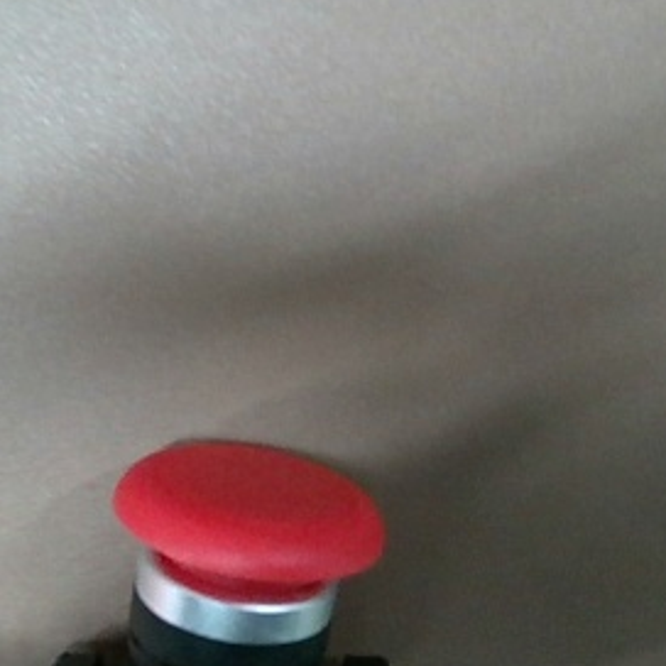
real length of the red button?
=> 1.5 in.
